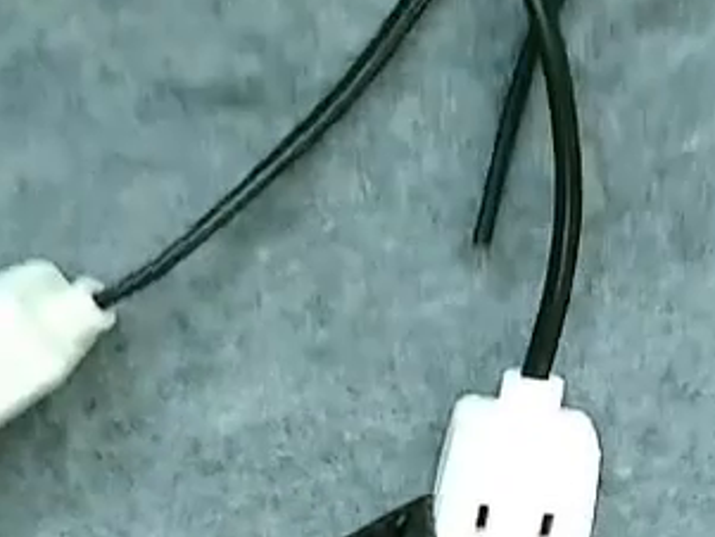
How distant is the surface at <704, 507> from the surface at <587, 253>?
I'd say 5.8 centimeters.
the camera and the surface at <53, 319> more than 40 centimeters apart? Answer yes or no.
No
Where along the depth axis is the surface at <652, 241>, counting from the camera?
I'd say 19.8 centimeters.
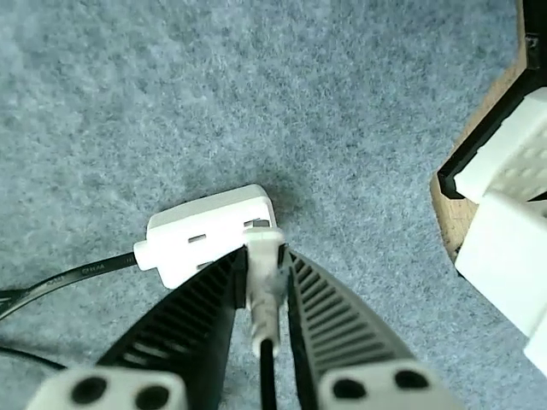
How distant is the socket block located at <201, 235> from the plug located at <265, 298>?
I'd say 4.2 centimeters.
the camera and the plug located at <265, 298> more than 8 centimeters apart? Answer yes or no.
Yes
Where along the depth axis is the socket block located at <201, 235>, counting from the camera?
I'd say 14.8 centimeters.
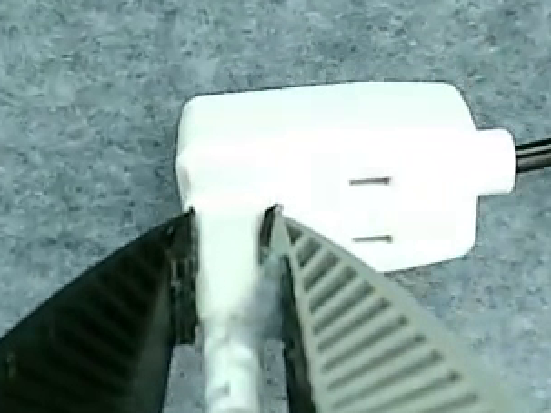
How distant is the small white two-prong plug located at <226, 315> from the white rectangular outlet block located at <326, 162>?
I'd say 2.9 centimeters.
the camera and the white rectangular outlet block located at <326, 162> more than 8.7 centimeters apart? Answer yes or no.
Yes
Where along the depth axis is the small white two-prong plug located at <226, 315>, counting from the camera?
I'd say 12.8 centimeters.
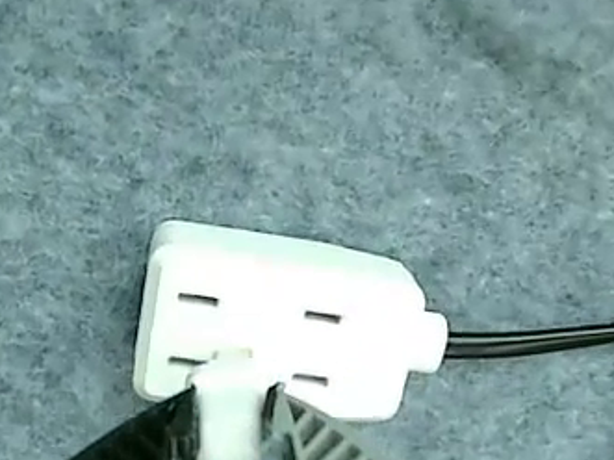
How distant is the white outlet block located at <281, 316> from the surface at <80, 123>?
I'd say 4.9 centimeters.
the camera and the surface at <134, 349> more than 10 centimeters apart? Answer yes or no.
Yes
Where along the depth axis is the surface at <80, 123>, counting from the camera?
I'd say 14.8 centimeters.
